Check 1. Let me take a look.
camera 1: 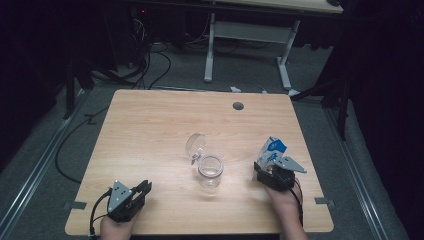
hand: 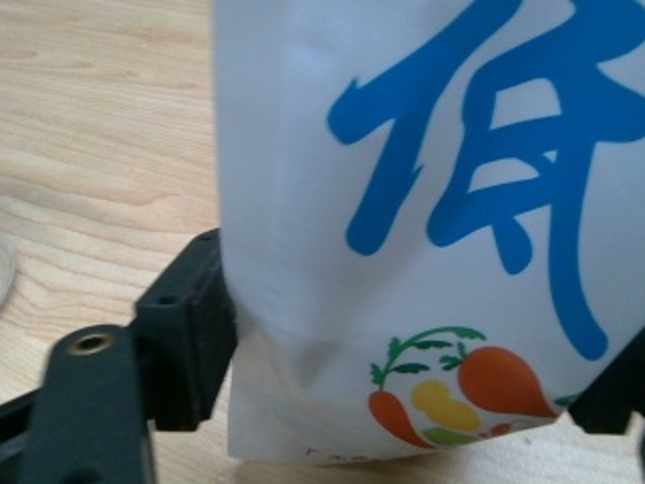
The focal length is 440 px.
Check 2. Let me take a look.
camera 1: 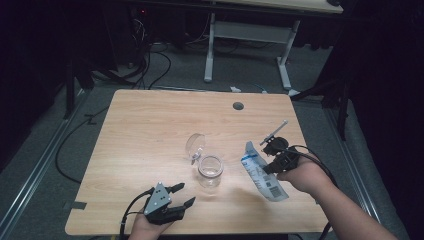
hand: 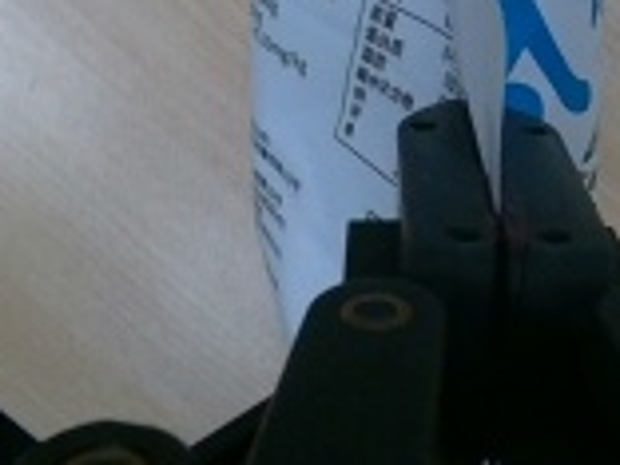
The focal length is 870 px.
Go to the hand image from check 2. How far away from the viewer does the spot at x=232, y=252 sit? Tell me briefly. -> Estimated at 24.1 cm.
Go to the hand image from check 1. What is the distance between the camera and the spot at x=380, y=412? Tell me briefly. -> The spot at x=380, y=412 sits about 8.1 cm away.
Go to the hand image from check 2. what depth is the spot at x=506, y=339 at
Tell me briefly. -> Roughly 8.2 cm from the viewpoint.
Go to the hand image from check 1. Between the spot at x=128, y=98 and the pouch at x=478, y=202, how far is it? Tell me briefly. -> roughly 27.9 cm
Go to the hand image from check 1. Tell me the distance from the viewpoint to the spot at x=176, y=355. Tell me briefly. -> 7.2 cm.
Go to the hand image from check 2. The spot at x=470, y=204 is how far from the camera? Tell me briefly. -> Roughly 8.8 cm.
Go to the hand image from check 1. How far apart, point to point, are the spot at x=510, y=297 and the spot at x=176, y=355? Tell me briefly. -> About 5.3 cm apart.
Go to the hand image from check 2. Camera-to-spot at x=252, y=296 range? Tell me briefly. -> Around 24.2 cm.
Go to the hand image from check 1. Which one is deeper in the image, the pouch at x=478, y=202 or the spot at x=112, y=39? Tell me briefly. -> The spot at x=112, y=39 is deeper.
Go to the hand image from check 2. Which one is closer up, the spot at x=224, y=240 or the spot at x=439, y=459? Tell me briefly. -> The spot at x=439, y=459 is in front.
